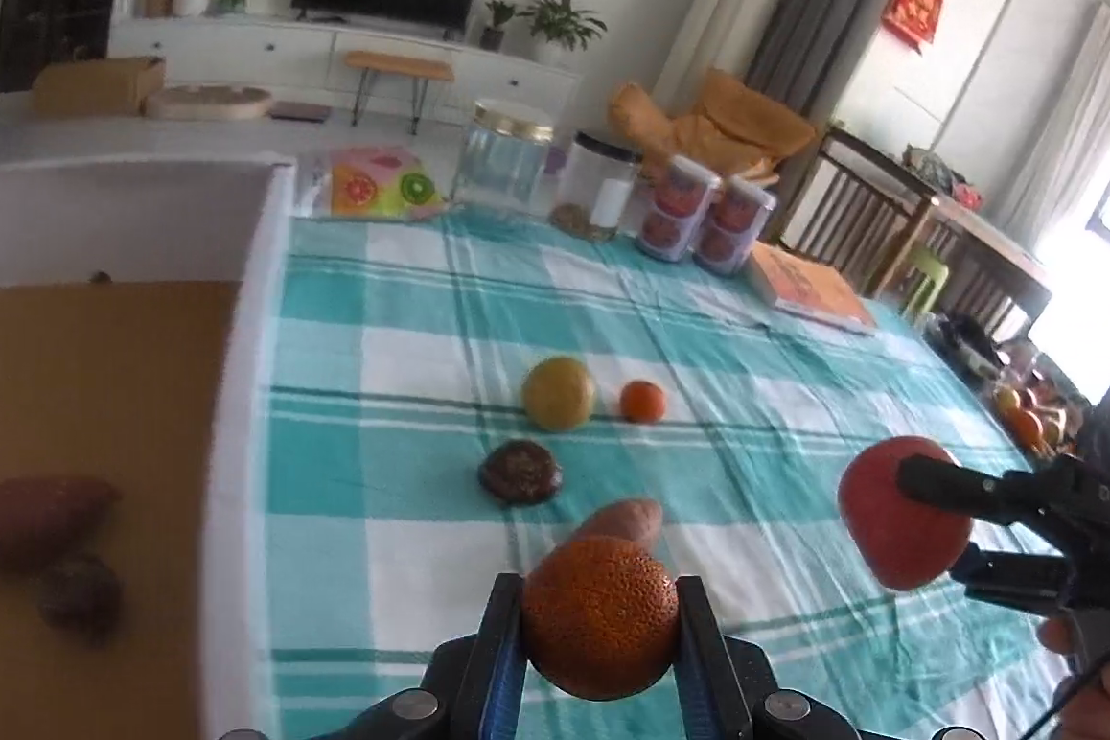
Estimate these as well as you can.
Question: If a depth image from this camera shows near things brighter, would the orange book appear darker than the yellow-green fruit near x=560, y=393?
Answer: yes

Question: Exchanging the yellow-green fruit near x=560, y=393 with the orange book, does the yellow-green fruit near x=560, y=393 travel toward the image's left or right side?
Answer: right

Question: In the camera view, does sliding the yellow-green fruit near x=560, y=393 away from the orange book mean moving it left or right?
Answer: left

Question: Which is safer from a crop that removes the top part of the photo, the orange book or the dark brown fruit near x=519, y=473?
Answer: the dark brown fruit

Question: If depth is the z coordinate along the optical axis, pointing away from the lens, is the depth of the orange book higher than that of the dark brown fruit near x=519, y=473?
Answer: yes

